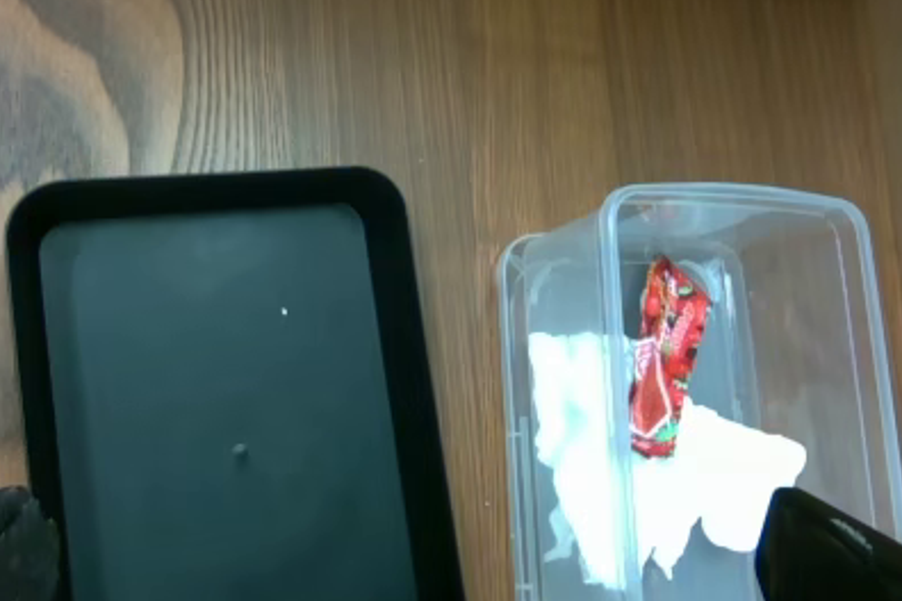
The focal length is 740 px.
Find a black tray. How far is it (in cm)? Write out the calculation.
Pixel: (231, 404)
Edges: (27, 451), (433, 409)
Span in the image = √((433 - 27)² + (451 - 409)²) = 408 px
Actual span ≈ 19.9 cm
Distance = focal length × actual span / span in the image = 740 × 19.9 / 408 = 36.1 cm
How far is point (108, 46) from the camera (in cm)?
37.9
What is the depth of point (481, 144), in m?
0.453
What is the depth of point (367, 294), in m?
0.411
